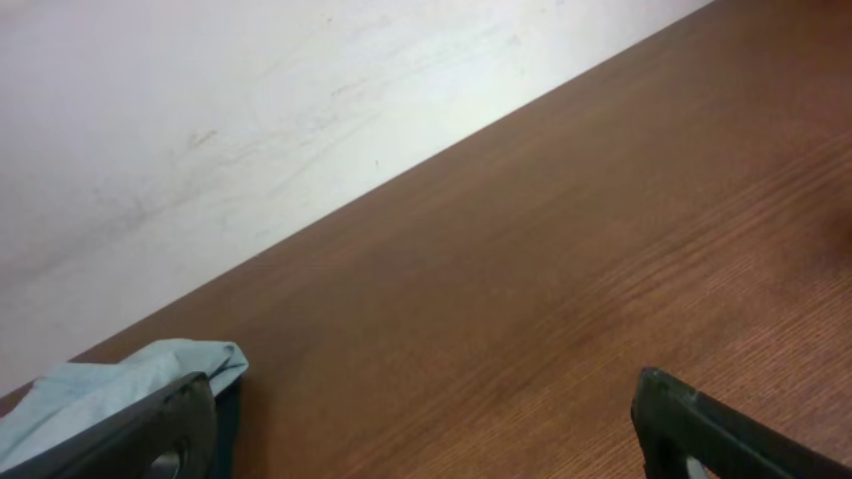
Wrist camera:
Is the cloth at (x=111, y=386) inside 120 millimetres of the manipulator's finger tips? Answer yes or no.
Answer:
no
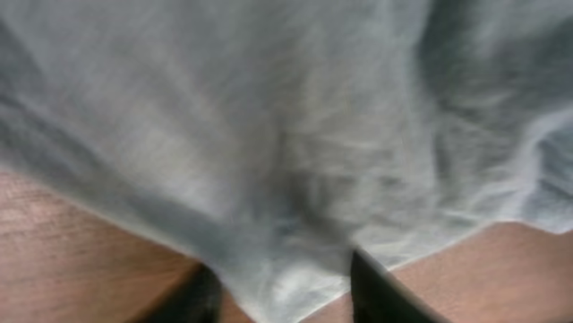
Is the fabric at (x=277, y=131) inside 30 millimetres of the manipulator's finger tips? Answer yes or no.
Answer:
no
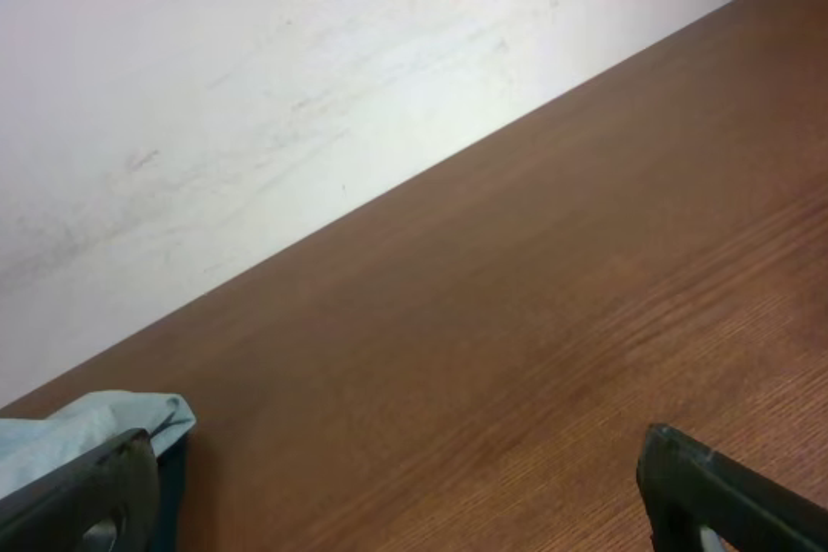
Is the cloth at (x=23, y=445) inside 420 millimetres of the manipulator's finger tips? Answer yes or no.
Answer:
yes
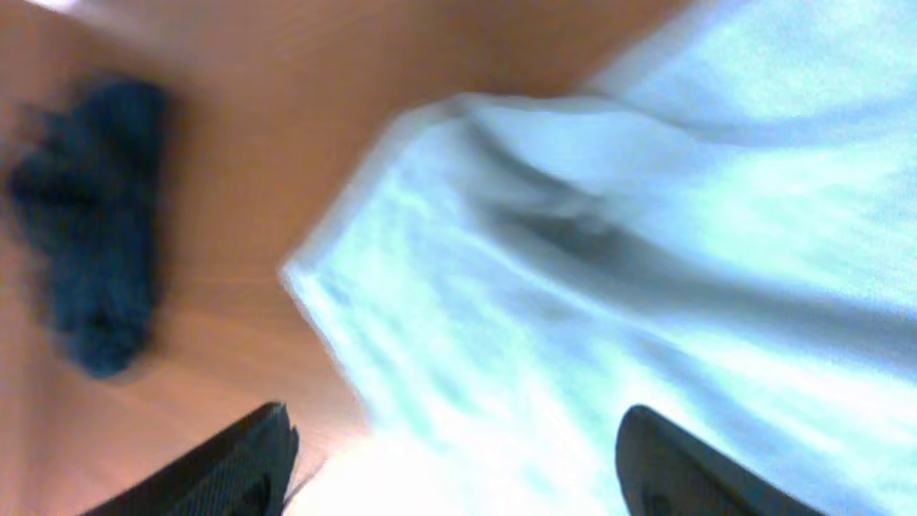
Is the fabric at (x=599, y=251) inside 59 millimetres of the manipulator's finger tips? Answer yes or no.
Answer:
no
